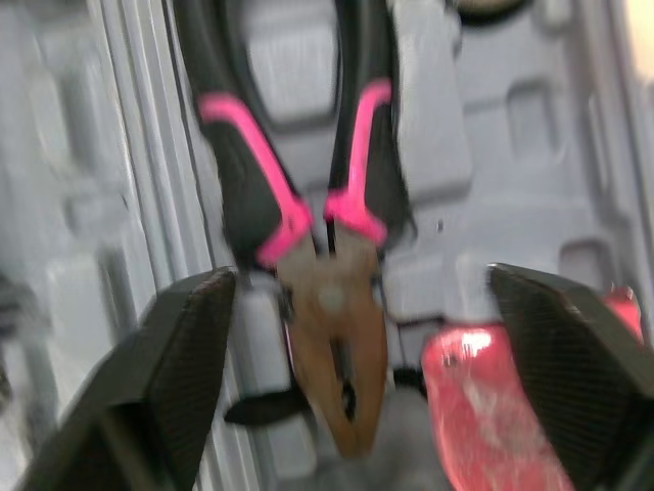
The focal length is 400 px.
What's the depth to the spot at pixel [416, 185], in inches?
4.4 inches

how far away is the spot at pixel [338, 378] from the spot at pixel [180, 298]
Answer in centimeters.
4.6 centimeters

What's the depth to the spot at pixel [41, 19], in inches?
4.7 inches

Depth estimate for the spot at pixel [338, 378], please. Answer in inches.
4.0 inches

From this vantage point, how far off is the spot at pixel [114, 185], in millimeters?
117 millimeters

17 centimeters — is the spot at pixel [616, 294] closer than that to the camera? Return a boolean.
true

